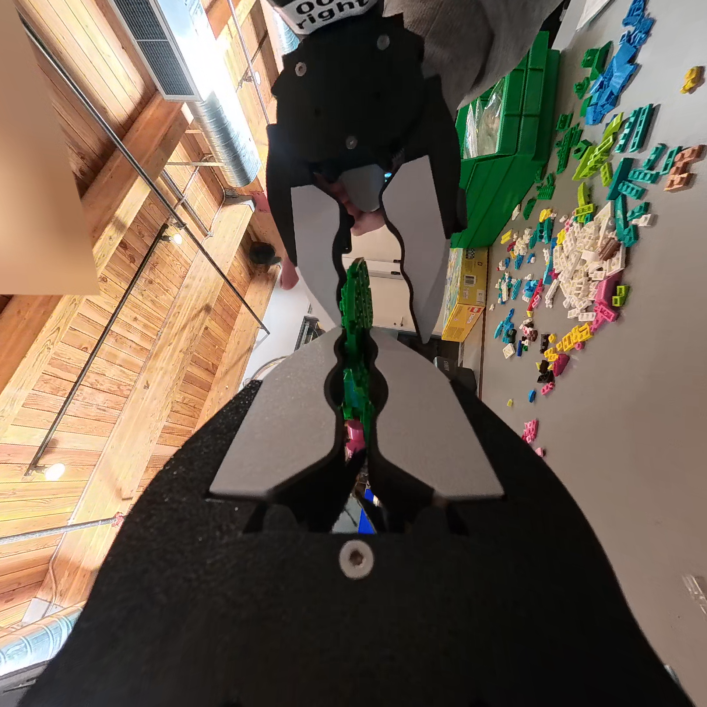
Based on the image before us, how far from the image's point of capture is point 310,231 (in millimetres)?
159

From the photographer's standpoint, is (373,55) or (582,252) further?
(582,252)

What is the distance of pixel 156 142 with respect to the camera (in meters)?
2.439

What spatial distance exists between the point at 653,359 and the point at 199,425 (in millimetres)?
4609

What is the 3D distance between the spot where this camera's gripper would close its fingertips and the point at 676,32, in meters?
0.355

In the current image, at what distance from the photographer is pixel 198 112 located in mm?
2397

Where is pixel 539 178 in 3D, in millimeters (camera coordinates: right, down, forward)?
(276, -260, 440)

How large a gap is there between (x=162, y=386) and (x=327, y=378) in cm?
348.7

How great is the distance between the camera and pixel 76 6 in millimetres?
2052

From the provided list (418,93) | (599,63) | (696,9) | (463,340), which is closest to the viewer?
(418,93)

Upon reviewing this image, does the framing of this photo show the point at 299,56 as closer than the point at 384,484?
No

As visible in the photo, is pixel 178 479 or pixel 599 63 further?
pixel 599 63

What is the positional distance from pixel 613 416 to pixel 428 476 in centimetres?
25.0

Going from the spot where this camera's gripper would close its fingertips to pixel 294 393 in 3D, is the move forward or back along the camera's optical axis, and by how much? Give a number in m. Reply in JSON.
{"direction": "back", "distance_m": 0.054}

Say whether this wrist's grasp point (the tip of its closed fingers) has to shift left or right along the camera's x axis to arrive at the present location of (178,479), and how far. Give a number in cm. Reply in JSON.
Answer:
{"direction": "left", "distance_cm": 3.9}

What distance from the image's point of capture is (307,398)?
0.289 ft

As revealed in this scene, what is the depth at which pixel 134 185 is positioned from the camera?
2287mm

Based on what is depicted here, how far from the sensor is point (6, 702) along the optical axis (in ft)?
1.363

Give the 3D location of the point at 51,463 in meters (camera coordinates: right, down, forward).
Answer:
(-2.394, 0.875, 2.353)

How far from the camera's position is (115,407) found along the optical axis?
283.1 centimetres

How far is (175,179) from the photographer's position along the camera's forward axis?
3110mm

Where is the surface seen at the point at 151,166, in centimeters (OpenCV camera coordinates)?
(-164.1, -151.8, 241.5)

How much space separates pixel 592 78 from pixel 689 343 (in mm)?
346

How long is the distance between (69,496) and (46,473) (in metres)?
0.558

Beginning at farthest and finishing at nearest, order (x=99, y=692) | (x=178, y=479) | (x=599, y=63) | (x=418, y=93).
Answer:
(x=599, y=63), (x=418, y=93), (x=178, y=479), (x=99, y=692)

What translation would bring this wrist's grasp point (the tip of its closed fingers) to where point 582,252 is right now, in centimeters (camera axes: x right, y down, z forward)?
(22.3, -8.9, 14.5)

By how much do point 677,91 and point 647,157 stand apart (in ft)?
0.134
